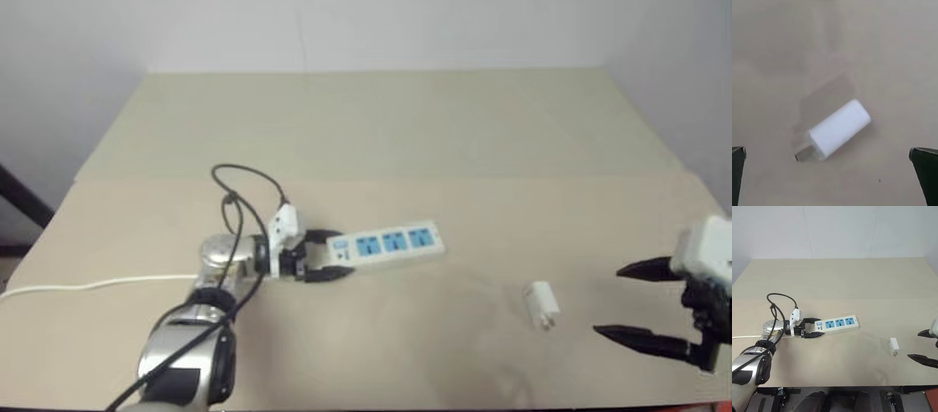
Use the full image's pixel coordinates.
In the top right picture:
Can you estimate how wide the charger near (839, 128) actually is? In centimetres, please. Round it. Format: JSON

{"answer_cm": 2}

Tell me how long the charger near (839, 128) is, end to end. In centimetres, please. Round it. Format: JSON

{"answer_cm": 7}

